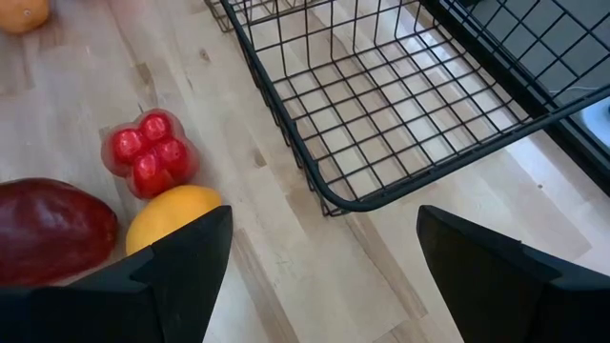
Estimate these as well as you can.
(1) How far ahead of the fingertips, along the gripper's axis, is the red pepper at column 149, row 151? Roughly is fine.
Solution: 11 centimetres
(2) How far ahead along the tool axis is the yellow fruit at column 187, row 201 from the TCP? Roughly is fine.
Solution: 11 centimetres
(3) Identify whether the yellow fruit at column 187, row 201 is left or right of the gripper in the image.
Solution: left
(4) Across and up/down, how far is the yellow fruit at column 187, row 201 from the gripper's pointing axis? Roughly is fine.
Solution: left by 10 centimetres, down by 4 centimetres
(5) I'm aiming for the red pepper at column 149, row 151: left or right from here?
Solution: left
